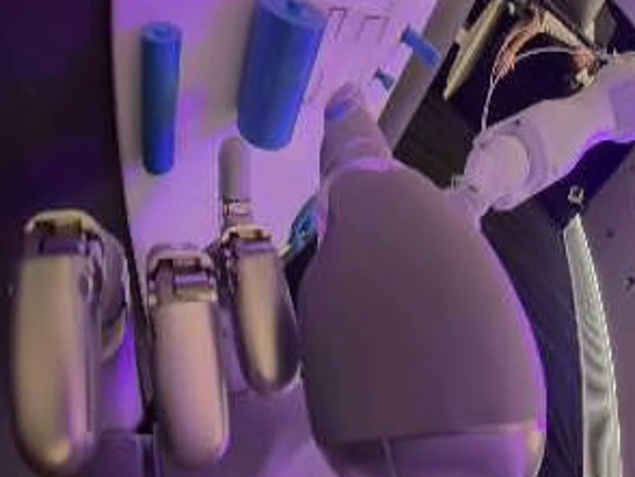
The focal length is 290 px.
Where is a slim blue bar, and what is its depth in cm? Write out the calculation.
Pixel: (160, 91)
Edges: (154, 173), (161, 24)
Size in the image = √((161 − 154)² + (173 − 24)²) = 149 px
True size ≈ 4.7 cm
Distance from the camera = focal length × true size / size in the image = 290 × 4.7 / 149 = 9.1 cm
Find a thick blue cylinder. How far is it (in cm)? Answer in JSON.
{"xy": [279, 65], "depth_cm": 12.2}
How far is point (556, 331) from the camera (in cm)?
143.4
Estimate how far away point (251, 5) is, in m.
0.120
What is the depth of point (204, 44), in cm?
11.3
